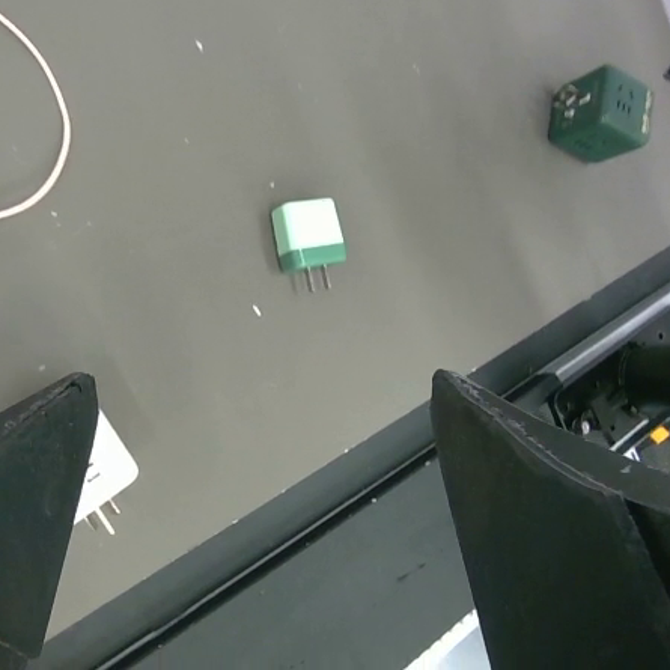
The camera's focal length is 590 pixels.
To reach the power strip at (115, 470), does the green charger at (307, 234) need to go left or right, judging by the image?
left
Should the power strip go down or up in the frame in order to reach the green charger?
up
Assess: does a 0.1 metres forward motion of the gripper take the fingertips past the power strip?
yes
